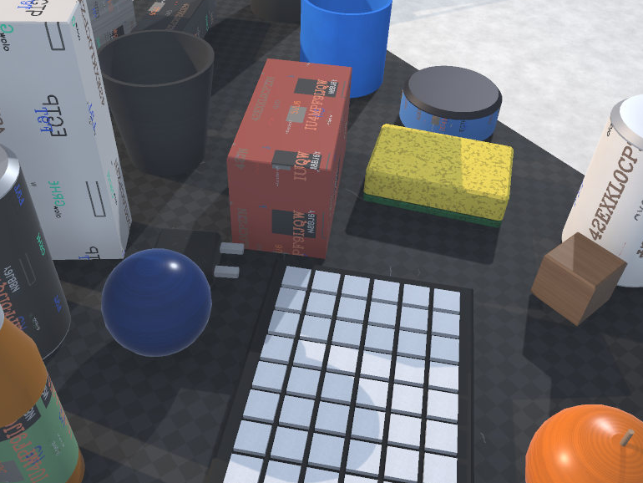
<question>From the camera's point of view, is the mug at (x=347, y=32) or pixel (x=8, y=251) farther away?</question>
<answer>The mug at (x=347, y=32) is deeper.</answer>
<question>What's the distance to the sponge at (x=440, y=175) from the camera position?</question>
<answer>Somewhere near 476 millimeters.</answer>
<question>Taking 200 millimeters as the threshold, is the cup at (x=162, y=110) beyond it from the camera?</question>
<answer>Yes</answer>
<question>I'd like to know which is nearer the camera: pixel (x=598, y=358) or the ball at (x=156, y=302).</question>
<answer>Should be the ball at (x=156, y=302).</answer>
